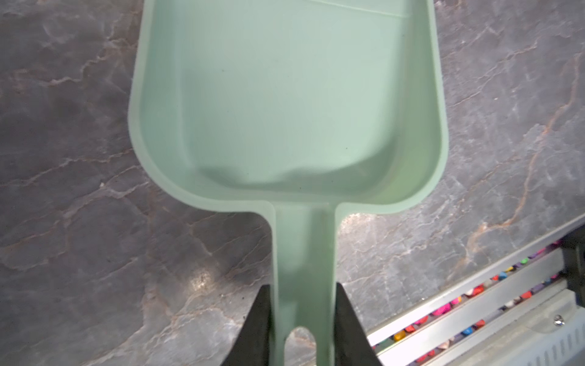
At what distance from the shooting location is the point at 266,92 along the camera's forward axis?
0.114 metres

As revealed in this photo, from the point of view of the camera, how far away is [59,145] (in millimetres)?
106

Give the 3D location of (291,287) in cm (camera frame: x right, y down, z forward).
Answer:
(-0.2, 4.0, 8.1)

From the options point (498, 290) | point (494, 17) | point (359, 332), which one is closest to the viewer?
point (359, 332)

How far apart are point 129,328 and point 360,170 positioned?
15.9 centimetres

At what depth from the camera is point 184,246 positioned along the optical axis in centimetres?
12.2

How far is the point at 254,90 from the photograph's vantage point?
11.4 centimetres

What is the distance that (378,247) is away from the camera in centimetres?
15.0

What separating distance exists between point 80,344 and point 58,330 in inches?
0.51

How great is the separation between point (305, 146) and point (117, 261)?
12.1 cm

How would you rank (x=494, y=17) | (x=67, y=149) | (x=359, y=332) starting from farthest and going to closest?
(x=494, y=17) → (x=67, y=149) → (x=359, y=332)

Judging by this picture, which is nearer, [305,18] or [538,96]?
[305,18]

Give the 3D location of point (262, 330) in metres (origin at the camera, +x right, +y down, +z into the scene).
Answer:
(-0.011, 0.045, 0.066)

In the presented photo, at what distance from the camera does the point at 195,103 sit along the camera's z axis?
109mm

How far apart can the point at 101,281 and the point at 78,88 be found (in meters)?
0.097

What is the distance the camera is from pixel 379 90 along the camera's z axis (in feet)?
0.405

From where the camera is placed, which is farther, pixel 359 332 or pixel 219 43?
pixel 219 43

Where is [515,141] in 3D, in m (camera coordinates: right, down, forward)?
(0.182, -0.030, 0.171)

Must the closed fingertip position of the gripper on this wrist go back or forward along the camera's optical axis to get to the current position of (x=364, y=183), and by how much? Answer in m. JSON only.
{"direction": "forward", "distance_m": 0.025}

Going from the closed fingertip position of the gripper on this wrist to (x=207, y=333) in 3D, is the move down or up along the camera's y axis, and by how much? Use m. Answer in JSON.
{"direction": "down", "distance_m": 0.038}

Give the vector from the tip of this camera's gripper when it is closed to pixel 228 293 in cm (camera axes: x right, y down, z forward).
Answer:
(-4.2, 1.6, 3.5)

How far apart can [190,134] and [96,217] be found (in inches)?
2.65

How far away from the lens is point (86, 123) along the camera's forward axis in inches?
4.23

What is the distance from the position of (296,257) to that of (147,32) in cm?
10.8

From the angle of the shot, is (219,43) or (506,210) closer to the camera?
(219,43)

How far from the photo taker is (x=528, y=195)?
7.03 inches

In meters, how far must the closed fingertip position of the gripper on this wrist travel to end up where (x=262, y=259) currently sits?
0.043
